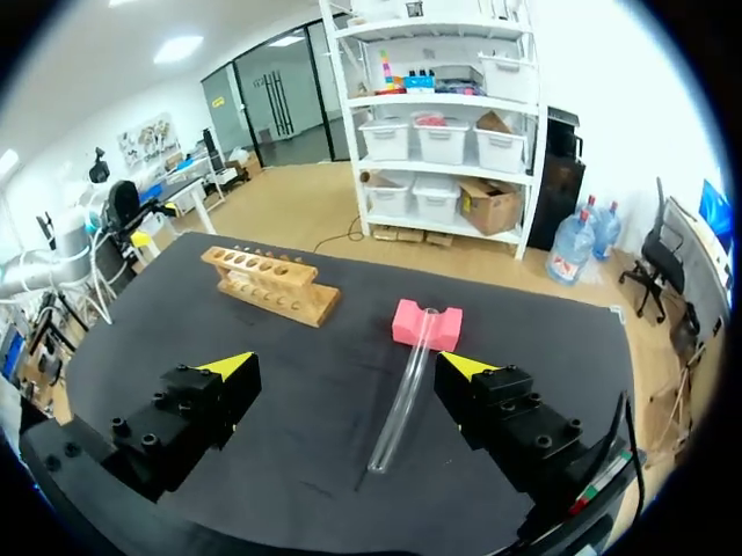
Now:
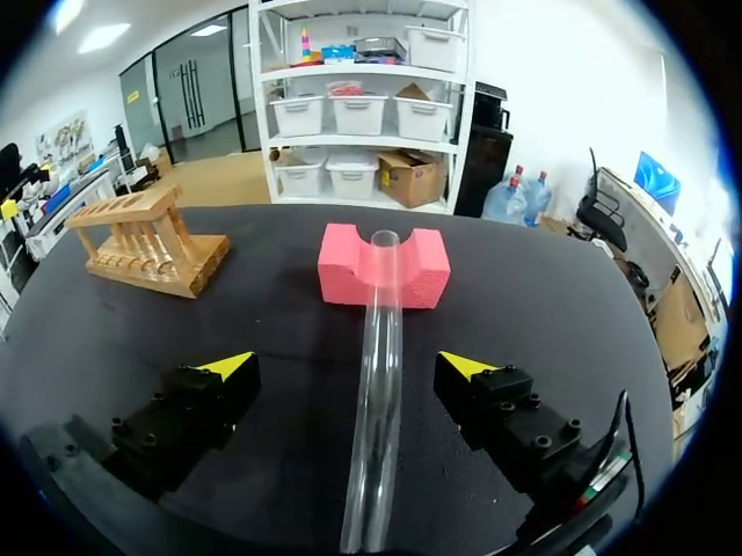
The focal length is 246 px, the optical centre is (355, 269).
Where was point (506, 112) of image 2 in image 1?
[579, 139]
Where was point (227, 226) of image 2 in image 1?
[334, 276]
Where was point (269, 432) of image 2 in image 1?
[354, 402]
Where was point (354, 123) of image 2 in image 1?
[437, 152]
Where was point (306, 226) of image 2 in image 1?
[389, 286]
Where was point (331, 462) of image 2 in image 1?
[379, 419]
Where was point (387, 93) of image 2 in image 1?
[468, 119]
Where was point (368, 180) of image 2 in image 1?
[450, 206]
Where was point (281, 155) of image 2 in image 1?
[370, 177]
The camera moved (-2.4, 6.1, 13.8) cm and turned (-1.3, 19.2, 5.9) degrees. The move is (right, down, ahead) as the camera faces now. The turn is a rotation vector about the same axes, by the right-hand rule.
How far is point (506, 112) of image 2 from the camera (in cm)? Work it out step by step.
In image 1: (579, 139)
Lens distortion: too large to triangulate
Estimated depth: about 116.7 cm
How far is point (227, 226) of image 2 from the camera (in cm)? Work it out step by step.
In image 1: (334, 276)
Lens distortion: too large to triangulate
Estimated depth: about 24.3 cm
